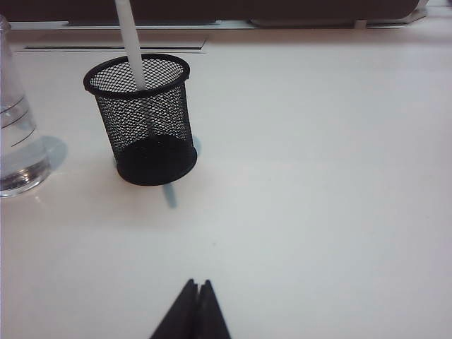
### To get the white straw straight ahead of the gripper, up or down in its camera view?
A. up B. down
A.

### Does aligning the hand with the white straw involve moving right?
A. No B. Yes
A.

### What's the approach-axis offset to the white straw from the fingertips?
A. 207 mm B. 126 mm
A.

